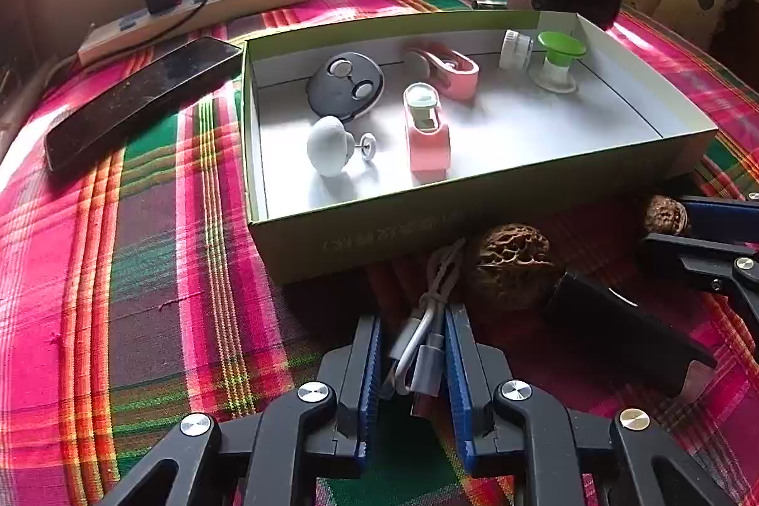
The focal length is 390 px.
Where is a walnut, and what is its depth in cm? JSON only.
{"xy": [509, 269], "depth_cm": 11.7}
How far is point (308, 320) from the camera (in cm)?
13.0
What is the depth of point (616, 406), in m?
0.110
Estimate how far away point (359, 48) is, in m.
0.223
